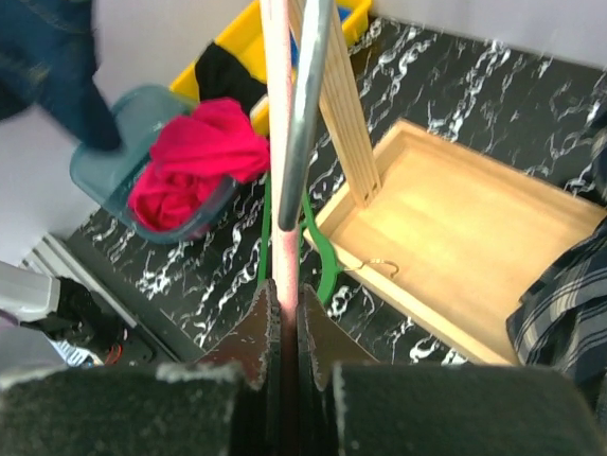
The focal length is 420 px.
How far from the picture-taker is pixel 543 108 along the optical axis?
64.3 centimetres

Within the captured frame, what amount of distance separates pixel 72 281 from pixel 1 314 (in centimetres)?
10.2

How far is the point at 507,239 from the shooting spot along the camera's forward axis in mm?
564

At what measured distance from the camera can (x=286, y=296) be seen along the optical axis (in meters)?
0.119

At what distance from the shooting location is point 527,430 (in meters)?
0.031

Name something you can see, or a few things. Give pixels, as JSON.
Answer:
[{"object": "pink bar", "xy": [273, 138]}]

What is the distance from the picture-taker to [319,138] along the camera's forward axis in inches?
29.43

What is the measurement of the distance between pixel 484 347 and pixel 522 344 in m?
0.061

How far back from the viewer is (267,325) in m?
0.101

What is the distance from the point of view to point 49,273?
79.9cm

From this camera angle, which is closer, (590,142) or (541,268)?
(541,268)

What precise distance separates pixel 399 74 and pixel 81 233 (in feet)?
2.275

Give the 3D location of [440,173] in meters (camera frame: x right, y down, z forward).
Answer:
(0.208, -0.083, 0.638)

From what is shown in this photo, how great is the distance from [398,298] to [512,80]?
42.6 centimetres

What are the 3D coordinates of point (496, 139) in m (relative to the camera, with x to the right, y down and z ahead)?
(0.297, -0.136, 0.644)

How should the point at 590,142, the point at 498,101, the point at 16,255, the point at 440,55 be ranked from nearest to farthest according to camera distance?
1. the point at 590,142
2. the point at 498,101
3. the point at 440,55
4. the point at 16,255

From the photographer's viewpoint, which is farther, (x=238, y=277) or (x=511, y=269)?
(x=238, y=277)

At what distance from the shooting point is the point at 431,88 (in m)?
0.724
